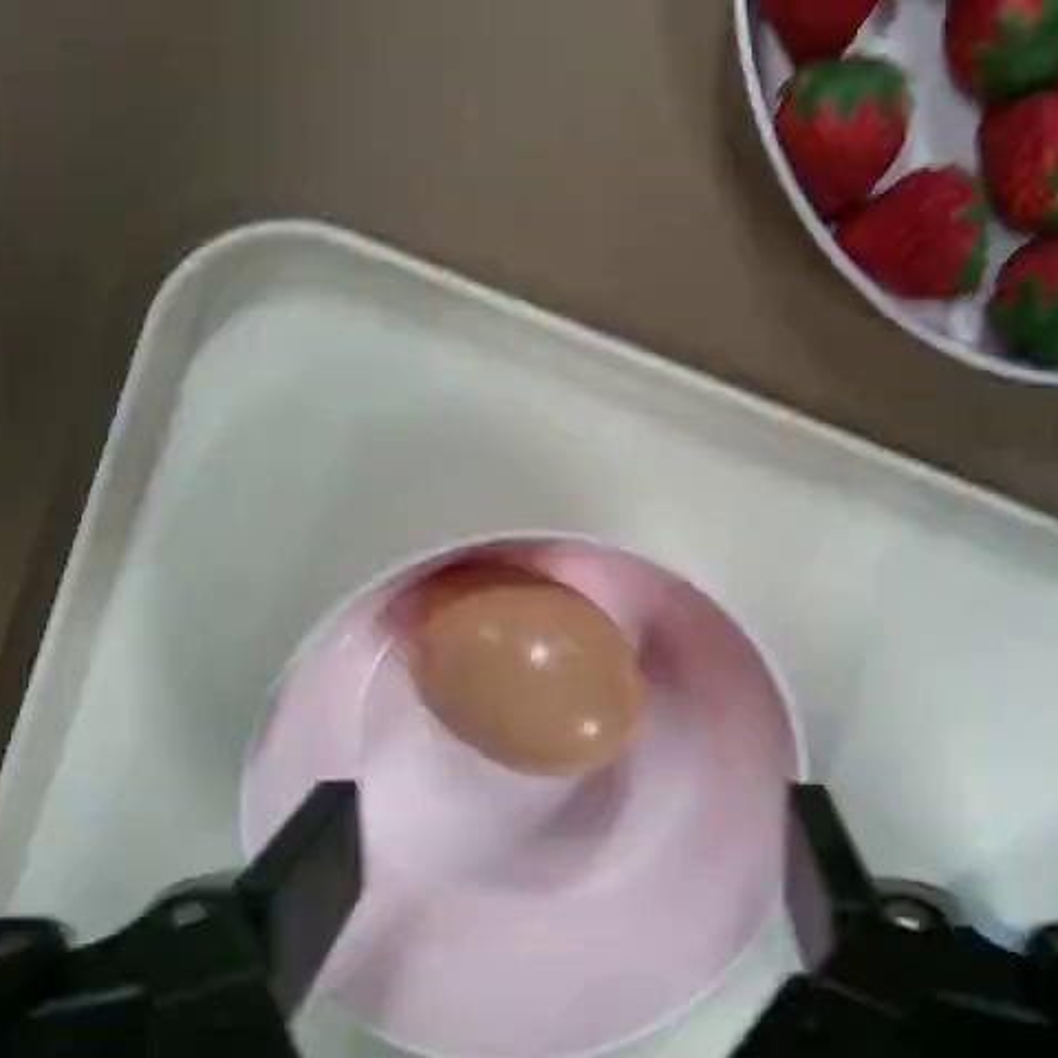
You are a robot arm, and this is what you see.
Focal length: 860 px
the brown egg width, estimated: 4.9 cm
Distance (the bowl @ (543, 915), the brown egg @ (523, 666)): 8.0 cm
deeper object, the bowl @ (543, 915) vs the brown egg: The bowl
